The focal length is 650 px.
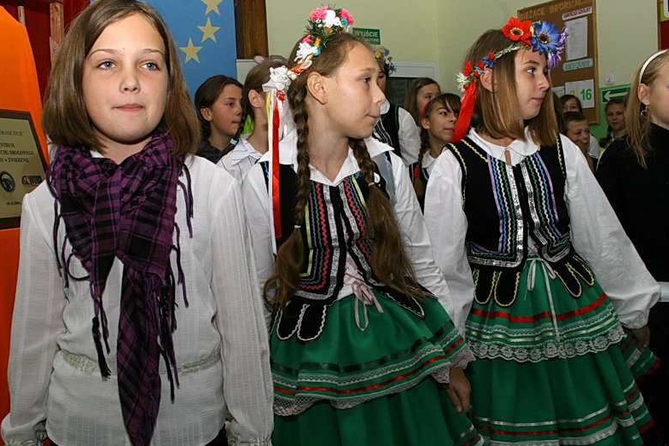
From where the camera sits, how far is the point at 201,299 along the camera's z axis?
130 centimetres

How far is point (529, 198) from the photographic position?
81.2 inches

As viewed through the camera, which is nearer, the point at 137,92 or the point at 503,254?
the point at 137,92

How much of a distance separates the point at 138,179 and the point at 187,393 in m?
0.43

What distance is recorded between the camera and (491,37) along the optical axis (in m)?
2.26

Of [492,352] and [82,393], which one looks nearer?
[82,393]

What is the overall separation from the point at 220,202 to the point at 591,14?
5.02m

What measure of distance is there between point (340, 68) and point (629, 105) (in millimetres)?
1409

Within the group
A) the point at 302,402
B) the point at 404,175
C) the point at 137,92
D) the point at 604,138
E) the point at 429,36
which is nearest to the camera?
the point at 137,92

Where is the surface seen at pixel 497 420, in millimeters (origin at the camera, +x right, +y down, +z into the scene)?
(486, 588, 1922)

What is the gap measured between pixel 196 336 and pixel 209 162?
1.21 feet

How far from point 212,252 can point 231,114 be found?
105 inches

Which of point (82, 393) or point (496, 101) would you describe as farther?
point (496, 101)

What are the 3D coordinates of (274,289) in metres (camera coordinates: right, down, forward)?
(-0.17, 0.19, 1.84)

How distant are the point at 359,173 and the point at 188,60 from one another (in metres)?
3.84

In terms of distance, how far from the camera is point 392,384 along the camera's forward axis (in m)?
1.61

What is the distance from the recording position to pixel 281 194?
5.97ft

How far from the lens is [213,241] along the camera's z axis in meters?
1.30

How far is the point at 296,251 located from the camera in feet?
5.83

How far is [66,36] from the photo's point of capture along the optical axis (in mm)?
1288

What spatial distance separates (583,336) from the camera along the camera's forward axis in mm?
1951

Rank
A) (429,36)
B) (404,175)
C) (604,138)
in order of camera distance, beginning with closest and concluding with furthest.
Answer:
(404,175) → (604,138) → (429,36)

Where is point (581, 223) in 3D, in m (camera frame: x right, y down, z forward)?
(0.81, 0.00, 2.12)
